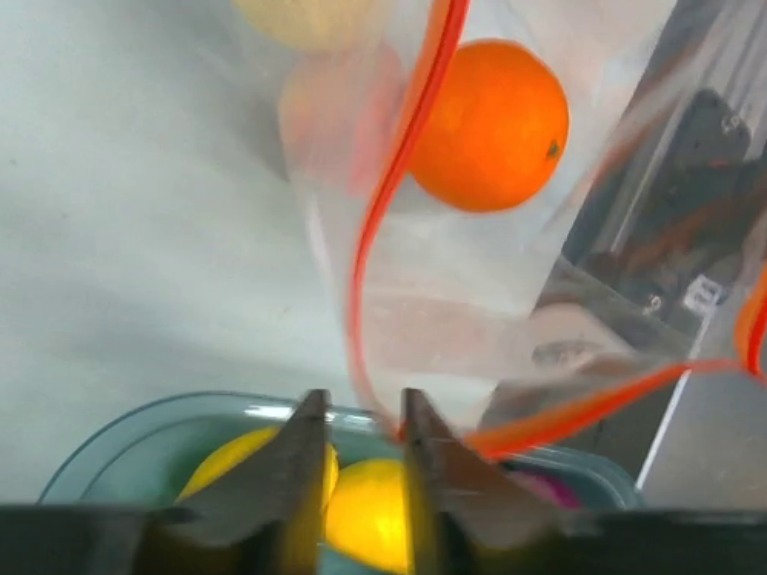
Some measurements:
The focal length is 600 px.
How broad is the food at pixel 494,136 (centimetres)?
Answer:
about 6.5 cm
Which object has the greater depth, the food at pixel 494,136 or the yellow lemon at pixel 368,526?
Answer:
the yellow lemon
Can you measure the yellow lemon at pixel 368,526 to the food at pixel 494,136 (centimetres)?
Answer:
about 20.5 cm
